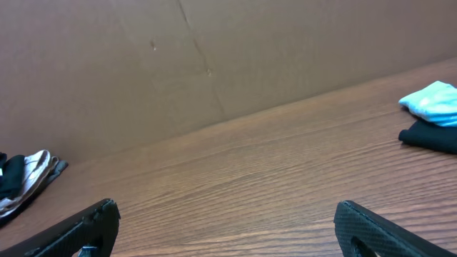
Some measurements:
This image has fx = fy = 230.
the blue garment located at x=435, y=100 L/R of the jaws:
Right
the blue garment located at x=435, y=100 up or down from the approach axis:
Down
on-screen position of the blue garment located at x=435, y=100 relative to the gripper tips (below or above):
Above
